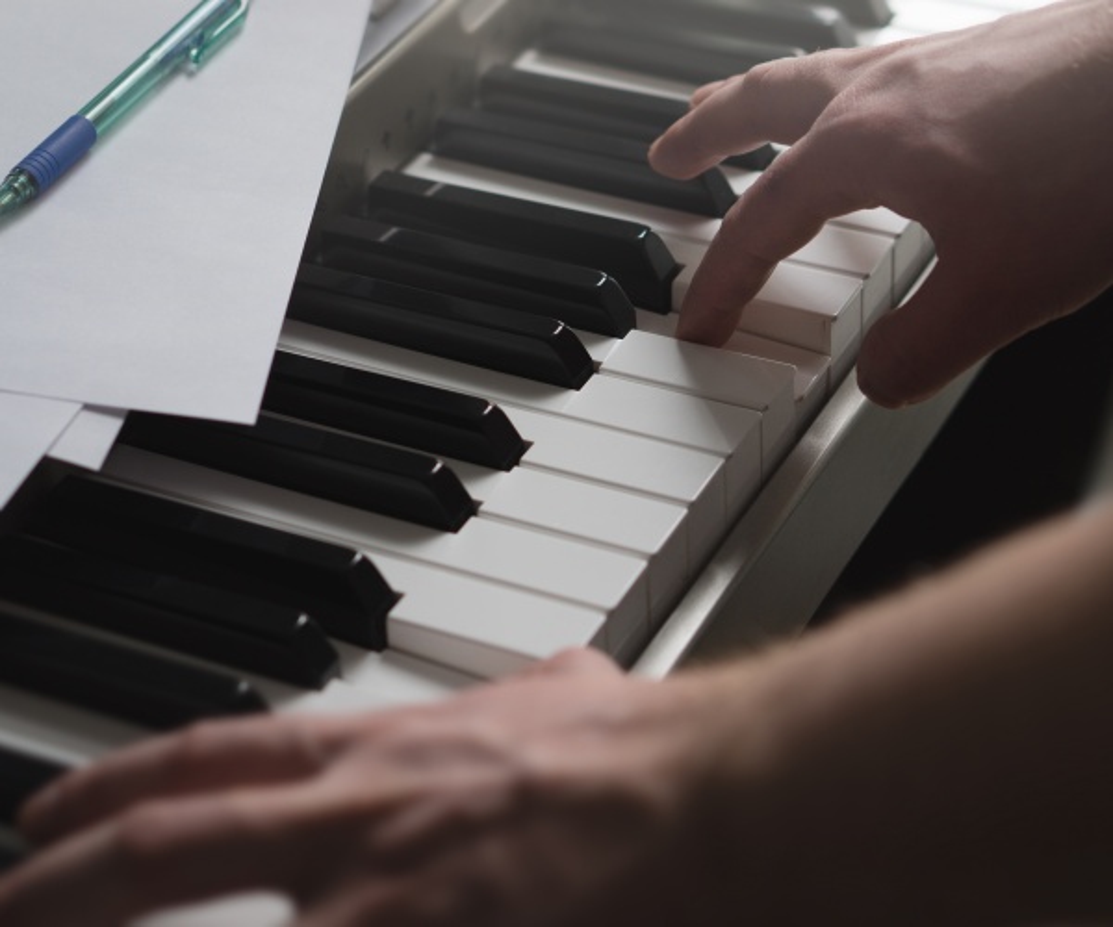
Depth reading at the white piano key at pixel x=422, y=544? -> 58.5 centimetres.
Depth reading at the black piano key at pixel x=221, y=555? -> 57.6 centimetres.
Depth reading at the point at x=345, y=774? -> 48.4 centimetres.
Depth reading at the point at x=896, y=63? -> 65.6 centimetres.
